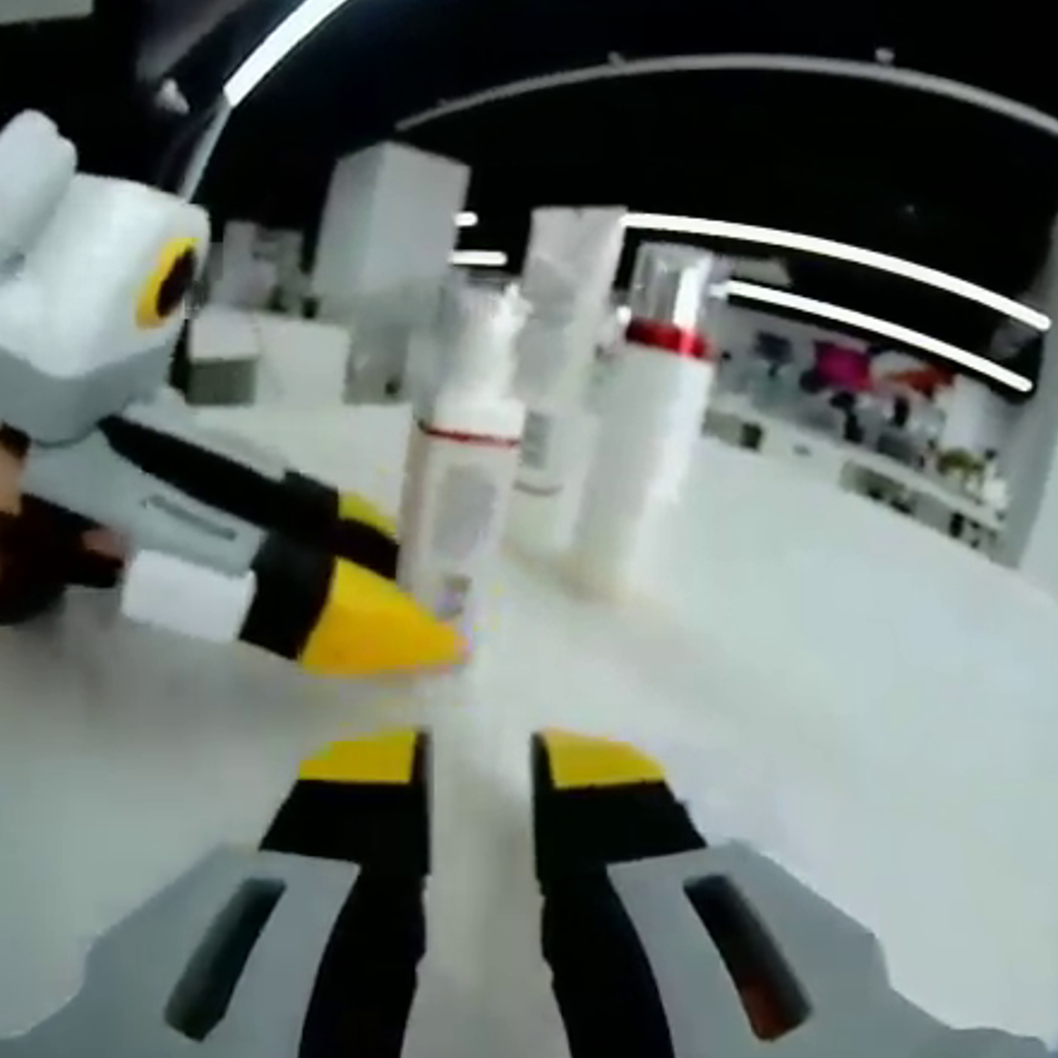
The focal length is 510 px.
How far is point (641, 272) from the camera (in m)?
0.210
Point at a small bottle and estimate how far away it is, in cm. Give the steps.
Position in the image: (461, 457)
Edge pixels: (411, 448), (517, 468)
Size in pixels = √((517 − 411)² + (468 − 448)²) = 108 px
True size ≈ 3.1 cm
Distance from the camera = focal length × true size ÷ size in pixels = 510 × 3.1 ÷ 108 = 14.6 cm
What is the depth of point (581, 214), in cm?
23.4
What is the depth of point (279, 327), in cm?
169.6
